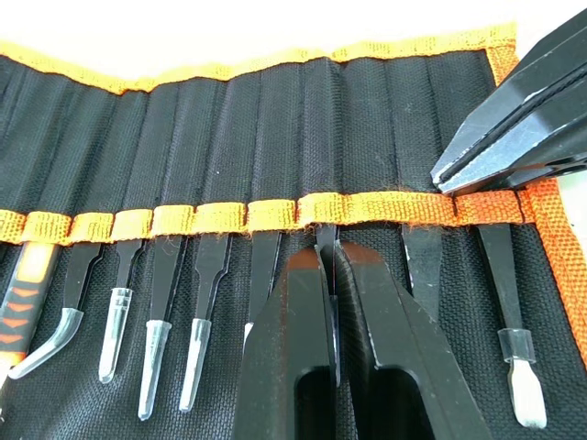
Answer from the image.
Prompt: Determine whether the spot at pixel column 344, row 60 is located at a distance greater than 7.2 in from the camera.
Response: No

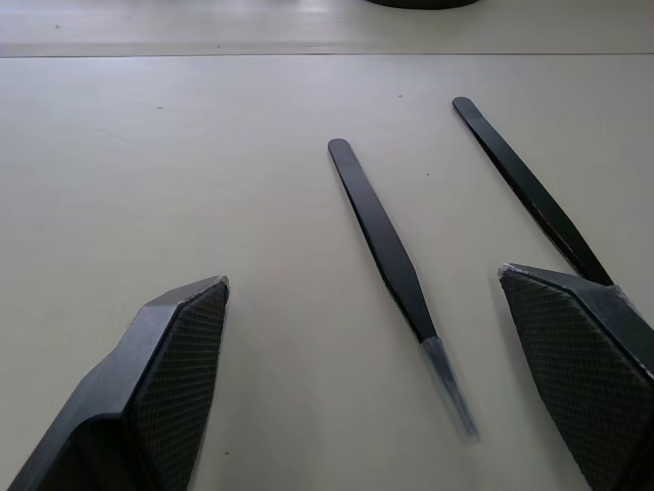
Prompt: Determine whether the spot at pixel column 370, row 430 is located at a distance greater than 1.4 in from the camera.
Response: Yes

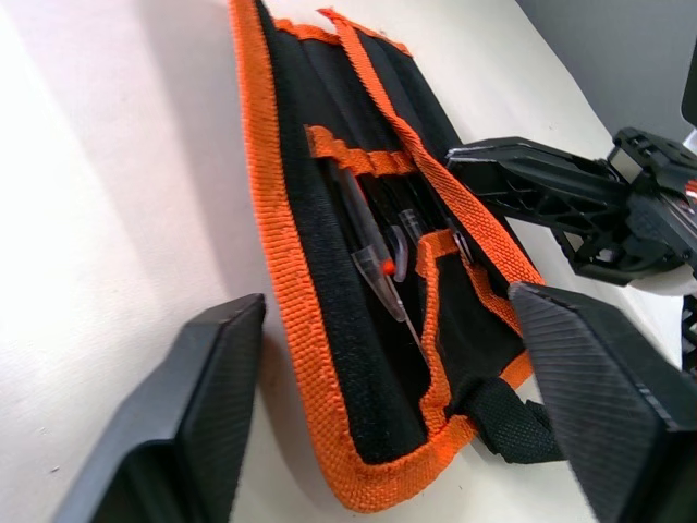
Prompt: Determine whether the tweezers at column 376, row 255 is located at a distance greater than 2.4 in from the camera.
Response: Yes

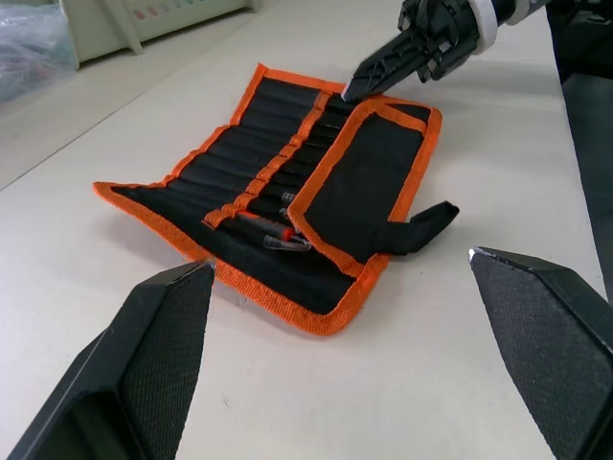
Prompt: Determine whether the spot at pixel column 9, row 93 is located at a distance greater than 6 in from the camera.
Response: Yes

